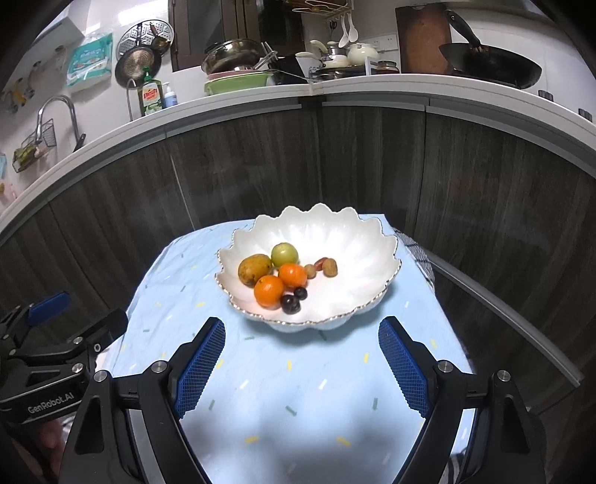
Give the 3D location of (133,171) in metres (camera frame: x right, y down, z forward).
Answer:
(-0.424, -0.215, 0.434)

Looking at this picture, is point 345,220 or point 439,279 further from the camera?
point 439,279

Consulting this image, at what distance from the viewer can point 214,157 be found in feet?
1.771

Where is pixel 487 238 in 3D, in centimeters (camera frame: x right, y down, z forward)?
(34.8, -3.3, 32.7)

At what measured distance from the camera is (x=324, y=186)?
2.488 feet

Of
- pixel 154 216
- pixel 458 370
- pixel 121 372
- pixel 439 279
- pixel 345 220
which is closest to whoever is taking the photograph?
pixel 458 370

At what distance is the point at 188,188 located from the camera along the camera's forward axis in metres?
0.546

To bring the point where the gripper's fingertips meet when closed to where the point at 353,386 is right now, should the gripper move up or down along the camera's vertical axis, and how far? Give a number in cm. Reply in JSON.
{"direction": "down", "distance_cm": 11.5}

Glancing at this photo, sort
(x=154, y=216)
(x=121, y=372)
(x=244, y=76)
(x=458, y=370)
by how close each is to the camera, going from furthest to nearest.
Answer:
(x=244, y=76), (x=154, y=216), (x=121, y=372), (x=458, y=370)

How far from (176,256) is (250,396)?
1.220ft

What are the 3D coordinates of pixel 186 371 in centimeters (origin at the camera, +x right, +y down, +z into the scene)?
(-4.3, 4.3, 7.0)

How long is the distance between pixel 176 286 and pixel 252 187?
1.225 ft

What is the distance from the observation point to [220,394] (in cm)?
23.5

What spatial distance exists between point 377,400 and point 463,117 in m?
0.452

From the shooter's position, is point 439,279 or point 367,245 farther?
point 439,279

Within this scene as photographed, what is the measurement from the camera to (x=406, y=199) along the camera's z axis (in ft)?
1.567

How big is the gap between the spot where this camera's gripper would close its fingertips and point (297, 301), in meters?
0.192

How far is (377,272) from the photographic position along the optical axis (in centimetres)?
34.3

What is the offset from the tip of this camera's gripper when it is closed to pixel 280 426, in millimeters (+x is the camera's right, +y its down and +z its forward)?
(-25, 150, 71)

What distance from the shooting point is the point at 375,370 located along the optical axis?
0.244 meters

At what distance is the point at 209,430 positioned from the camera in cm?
19.3

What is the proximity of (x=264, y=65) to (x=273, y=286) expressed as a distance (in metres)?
1.008

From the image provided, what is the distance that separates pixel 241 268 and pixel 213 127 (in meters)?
0.403

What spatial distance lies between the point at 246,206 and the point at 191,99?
0.671 meters

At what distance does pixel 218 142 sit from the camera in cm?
52.4

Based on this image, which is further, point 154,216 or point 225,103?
point 154,216

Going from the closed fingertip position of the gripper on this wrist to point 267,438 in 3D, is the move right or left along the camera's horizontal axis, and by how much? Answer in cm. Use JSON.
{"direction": "left", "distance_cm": 3.8}
